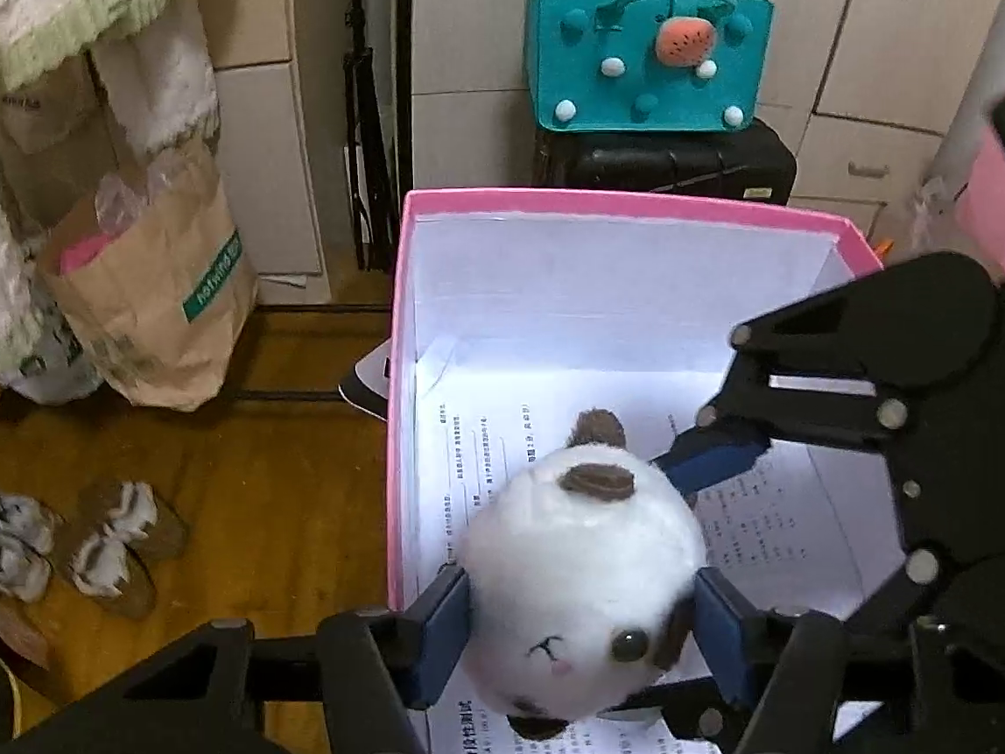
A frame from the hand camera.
> Do you know how wide the white plush toy is? [m] No need to be exact.
0.07
> From where the camera stands, is the teal felt bag or the black suitcase closer?
teal felt bag
